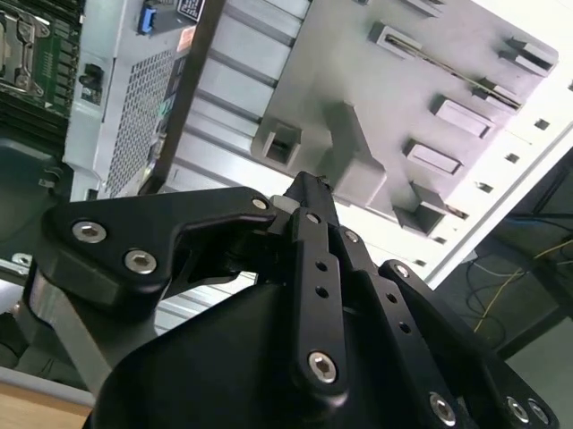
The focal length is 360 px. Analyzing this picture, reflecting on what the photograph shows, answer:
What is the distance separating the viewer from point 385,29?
279mm

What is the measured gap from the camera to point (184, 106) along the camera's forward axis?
33.0 centimetres

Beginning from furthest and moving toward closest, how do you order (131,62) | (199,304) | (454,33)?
(199,304) > (454,33) > (131,62)

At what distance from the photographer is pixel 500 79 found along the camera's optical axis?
315 mm

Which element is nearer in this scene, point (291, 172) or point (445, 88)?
point (445, 88)

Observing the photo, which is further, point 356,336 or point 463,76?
point 463,76

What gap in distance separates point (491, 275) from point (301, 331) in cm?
167.9

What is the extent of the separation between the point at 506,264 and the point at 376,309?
1.64 m

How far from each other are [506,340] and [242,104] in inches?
75.08

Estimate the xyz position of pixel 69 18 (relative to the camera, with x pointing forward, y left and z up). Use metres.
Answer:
(0.293, 0.181, 0.163)

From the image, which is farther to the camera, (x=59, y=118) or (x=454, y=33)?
(x=59, y=118)

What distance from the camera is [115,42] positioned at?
0.542ft

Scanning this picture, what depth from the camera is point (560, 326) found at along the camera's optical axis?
1565 millimetres

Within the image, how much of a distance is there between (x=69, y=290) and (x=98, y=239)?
11mm

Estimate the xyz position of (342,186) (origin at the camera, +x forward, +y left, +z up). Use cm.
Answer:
(22.7, -3.7, 1.7)

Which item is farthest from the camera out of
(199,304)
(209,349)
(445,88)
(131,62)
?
(199,304)

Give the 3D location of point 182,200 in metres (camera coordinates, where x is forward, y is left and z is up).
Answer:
(0.096, 0.028, 0.003)

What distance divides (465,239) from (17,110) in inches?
19.58

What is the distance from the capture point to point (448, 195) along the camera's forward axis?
0.38 m

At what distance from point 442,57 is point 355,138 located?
0.430 feet

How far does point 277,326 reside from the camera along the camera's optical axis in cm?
7.7

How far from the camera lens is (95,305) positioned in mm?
69

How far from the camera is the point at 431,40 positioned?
302 millimetres
